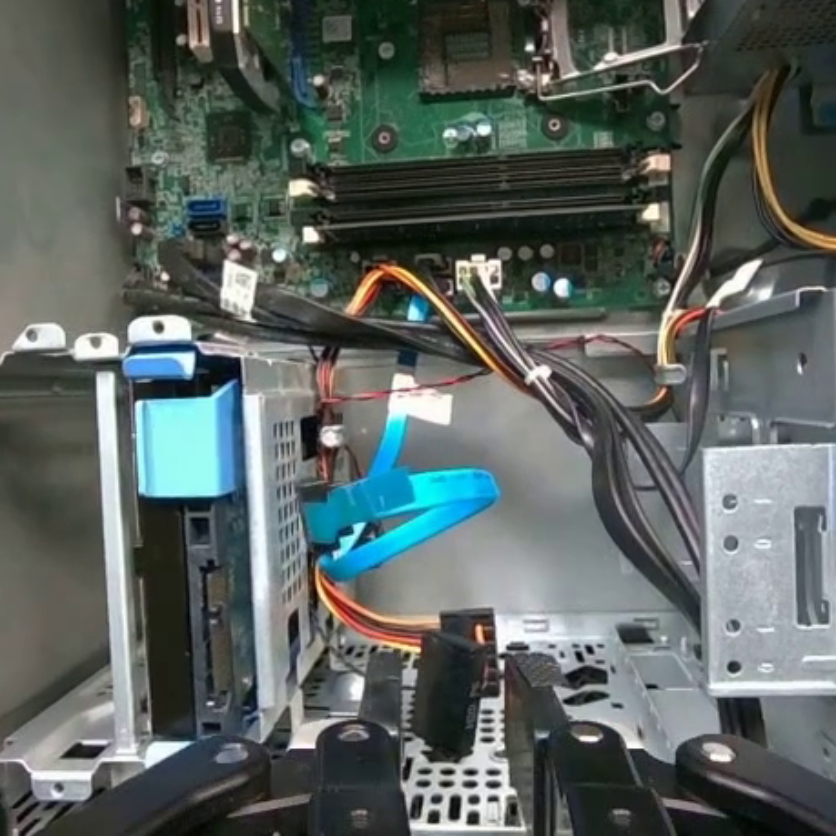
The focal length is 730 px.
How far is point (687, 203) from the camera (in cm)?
31.3
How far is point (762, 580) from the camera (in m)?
0.171
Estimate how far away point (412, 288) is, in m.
0.284
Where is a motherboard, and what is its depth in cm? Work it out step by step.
Position in the image: (336, 117)
Edges: (133, 139), (674, 139)
Span in the image = 674 − 133 = 541 px
True span ≈ 24.3 cm
Distance = focal length × true span / span in the image = 730 × 24.3 / 541 = 32.8 cm
